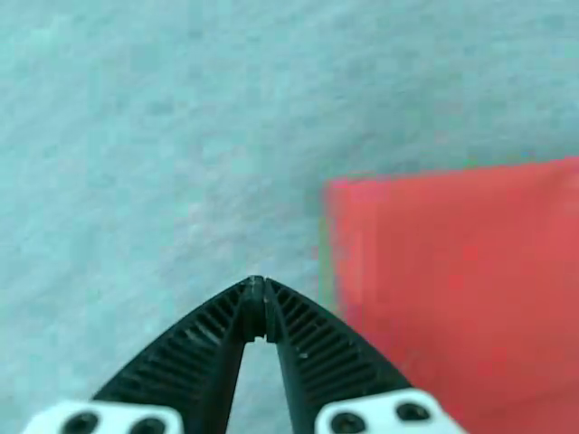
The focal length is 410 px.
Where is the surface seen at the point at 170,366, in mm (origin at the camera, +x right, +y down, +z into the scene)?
(-23, 33, 89)

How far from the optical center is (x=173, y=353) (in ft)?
0.306

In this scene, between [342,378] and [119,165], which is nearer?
[342,378]

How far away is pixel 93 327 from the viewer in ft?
0.567

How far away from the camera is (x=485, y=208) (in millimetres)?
179

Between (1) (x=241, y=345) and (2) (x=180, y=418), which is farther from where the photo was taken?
(1) (x=241, y=345)

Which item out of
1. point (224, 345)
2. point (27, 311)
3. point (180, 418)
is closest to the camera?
point (180, 418)

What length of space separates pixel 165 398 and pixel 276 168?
0.115m

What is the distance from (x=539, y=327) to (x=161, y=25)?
206mm

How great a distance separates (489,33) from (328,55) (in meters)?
0.075

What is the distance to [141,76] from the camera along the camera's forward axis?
0.179m

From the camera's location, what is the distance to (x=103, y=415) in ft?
0.242

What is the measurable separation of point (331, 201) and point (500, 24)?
0.112m

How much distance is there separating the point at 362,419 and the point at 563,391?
0.148 meters

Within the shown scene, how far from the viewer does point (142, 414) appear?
7.4 centimetres

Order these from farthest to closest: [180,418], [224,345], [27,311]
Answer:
1. [27,311]
2. [224,345]
3. [180,418]

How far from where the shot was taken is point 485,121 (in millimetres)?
186

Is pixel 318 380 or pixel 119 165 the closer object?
pixel 318 380

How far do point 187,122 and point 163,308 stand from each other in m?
0.081

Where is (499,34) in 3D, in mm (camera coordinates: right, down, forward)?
(100, -81, 188)

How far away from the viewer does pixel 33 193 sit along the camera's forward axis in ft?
0.572

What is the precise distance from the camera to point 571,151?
18.8cm

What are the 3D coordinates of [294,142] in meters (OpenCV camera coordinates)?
(0.007, -0.031, 0.181)
